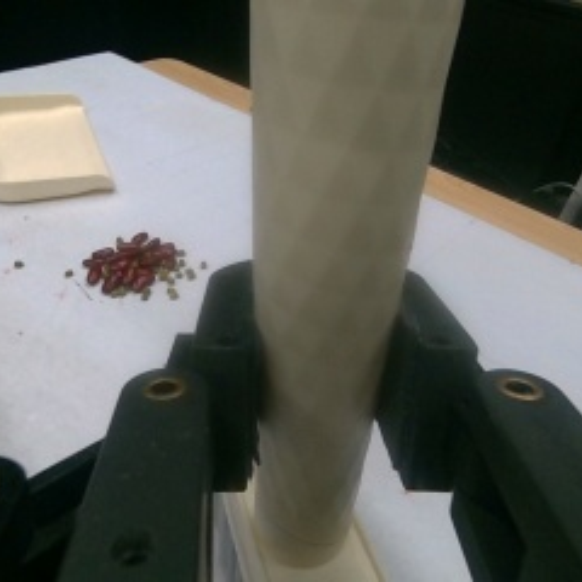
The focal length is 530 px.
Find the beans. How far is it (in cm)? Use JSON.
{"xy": [134, 265], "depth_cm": 34.6}
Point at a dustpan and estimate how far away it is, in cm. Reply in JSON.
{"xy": [27, 146], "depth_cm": 45.7}
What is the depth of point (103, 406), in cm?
26.1
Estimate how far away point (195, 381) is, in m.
0.073
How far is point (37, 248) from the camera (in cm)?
35.2
